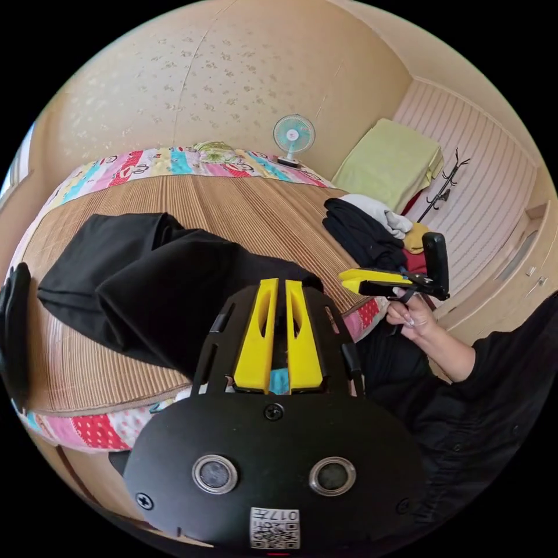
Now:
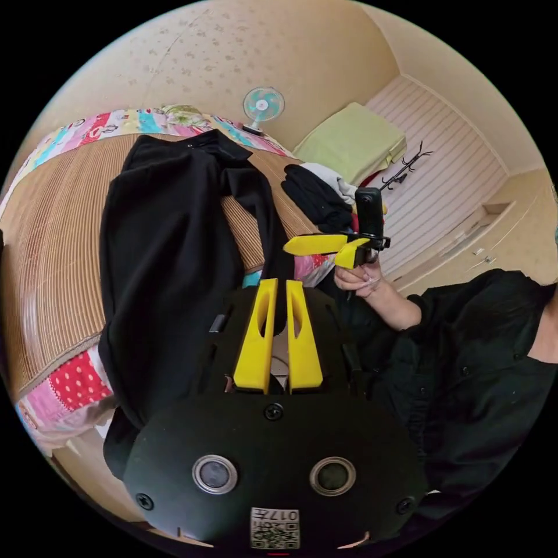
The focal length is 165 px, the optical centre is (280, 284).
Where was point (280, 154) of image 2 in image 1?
[319, 186]
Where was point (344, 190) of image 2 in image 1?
[393, 224]
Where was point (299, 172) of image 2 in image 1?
[341, 207]
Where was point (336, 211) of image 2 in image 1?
[387, 250]
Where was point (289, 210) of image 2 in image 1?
[332, 253]
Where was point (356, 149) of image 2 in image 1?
[395, 170]
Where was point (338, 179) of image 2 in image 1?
[386, 212]
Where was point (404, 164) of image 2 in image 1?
[445, 178]
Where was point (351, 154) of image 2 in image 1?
[391, 176]
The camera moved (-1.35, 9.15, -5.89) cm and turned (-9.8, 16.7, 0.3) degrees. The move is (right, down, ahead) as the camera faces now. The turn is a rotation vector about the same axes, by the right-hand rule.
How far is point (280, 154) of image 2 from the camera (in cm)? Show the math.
Match in image 1: (319, 186)
Lens distortion: too large to triangulate
Depth ≈ 100.1 cm
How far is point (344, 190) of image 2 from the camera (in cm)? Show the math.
Match in image 1: (393, 224)
Lens distortion: too large to triangulate
Depth ≈ 63.5 cm
